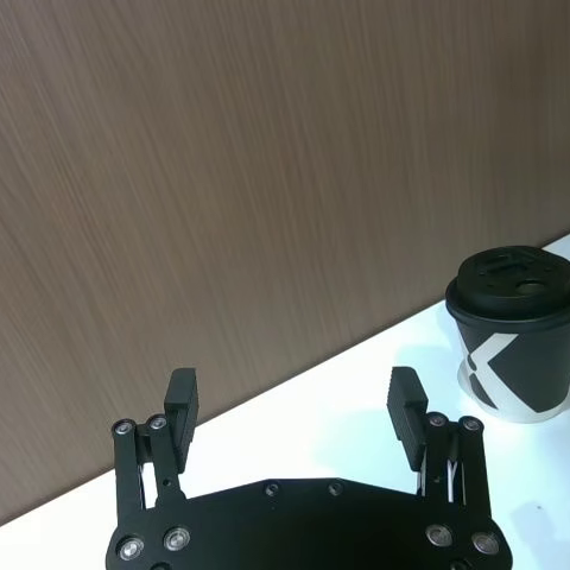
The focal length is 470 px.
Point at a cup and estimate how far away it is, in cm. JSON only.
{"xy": [524, 362], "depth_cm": 30.1}
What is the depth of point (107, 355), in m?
0.38
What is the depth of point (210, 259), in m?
0.39
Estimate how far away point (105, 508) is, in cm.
37.0
